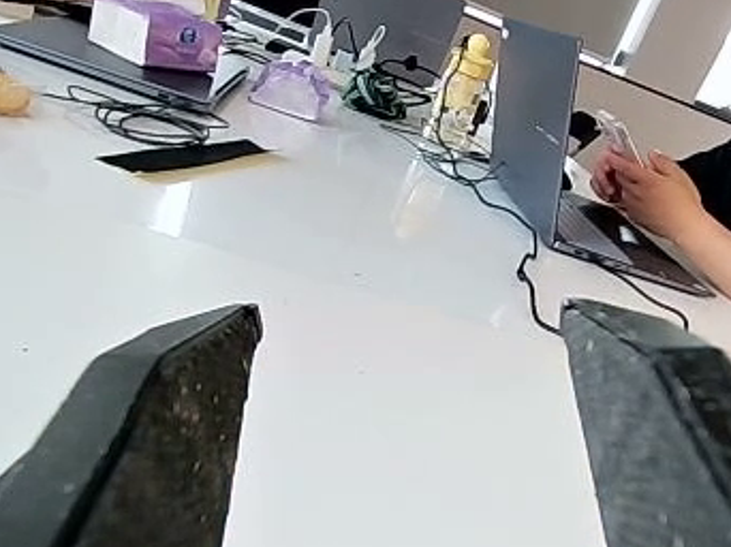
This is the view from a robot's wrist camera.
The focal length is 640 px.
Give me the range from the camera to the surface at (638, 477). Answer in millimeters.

72 mm

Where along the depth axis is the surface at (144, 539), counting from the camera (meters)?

0.064 m

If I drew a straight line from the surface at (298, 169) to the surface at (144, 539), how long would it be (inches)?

25.5 in

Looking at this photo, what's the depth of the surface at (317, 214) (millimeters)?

593 mm

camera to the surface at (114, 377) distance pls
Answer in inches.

2.8 in

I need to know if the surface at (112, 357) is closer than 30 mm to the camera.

No

